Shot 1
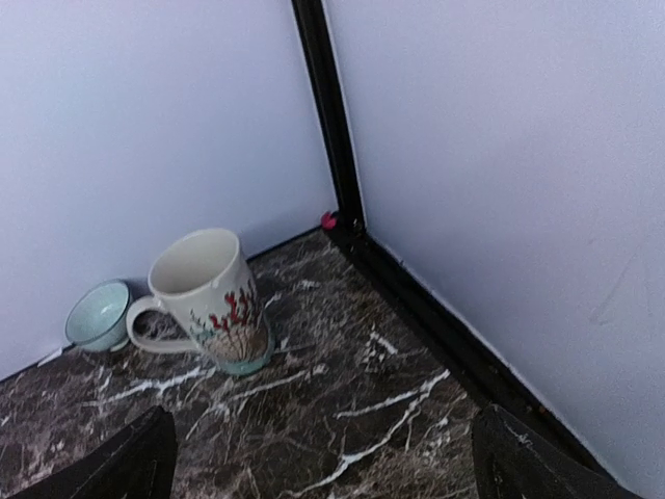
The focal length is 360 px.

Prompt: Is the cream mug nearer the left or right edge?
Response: Left.

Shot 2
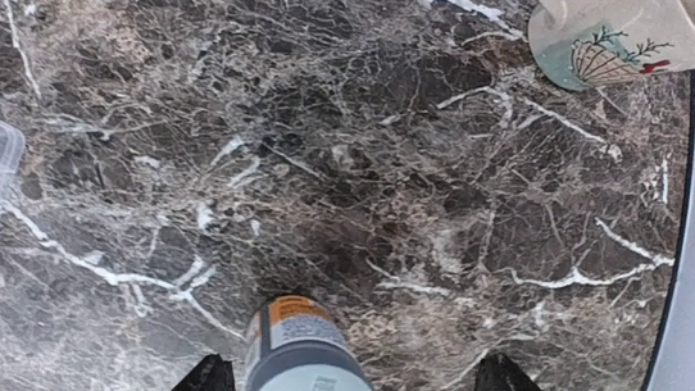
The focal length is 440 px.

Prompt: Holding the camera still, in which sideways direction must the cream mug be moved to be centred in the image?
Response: Left.

